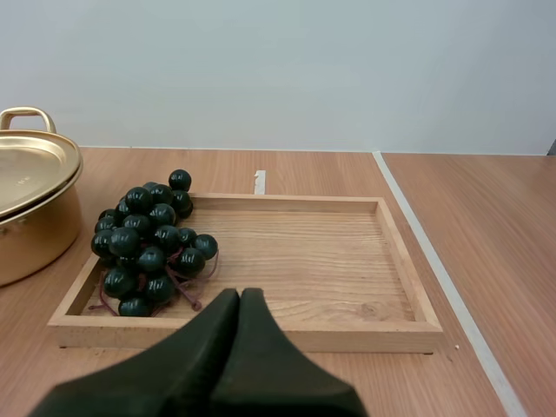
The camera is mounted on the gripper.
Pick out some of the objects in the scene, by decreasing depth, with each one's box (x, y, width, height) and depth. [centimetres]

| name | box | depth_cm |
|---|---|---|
| wooden tray | [49, 194, 393, 159] | 28.3 |
| gold metal pot | [0, 108, 83, 178] | 25.6 |
| dark grape bunch | [91, 169, 127, 147] | 23.2 |

